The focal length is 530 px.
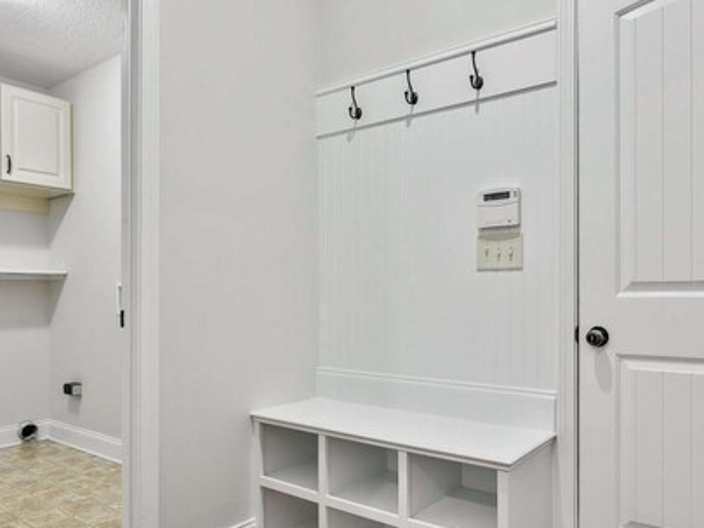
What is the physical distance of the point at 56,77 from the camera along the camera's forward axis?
13.0ft

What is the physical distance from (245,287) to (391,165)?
0.78 m

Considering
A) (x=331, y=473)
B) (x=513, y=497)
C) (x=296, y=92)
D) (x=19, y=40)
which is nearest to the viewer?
(x=513, y=497)

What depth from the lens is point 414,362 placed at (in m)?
2.10

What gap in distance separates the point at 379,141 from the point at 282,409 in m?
1.19

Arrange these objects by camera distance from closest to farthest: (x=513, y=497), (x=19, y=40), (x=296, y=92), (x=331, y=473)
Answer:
(x=513, y=497)
(x=331, y=473)
(x=296, y=92)
(x=19, y=40)

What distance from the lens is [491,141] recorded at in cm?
194

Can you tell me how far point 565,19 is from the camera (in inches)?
69.6

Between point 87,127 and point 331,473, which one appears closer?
point 331,473

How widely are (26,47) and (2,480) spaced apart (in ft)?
8.53

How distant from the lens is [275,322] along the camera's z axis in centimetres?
227

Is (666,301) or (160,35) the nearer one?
(666,301)

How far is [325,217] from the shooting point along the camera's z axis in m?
2.45

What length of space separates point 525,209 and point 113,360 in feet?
9.07

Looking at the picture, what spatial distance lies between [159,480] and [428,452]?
3.02 feet

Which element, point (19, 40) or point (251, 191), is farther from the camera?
point (19, 40)

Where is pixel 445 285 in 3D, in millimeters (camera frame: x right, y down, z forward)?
(370, 87, 2032)

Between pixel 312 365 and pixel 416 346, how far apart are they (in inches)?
21.9

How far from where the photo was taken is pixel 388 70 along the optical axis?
2.24 meters

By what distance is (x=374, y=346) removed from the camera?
88.2 inches

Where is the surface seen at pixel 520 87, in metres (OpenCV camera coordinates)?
(0.60, -0.62, 1.87)

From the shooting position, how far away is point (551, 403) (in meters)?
1.72

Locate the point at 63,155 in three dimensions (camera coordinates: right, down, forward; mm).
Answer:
(-1935, -722, 3820)
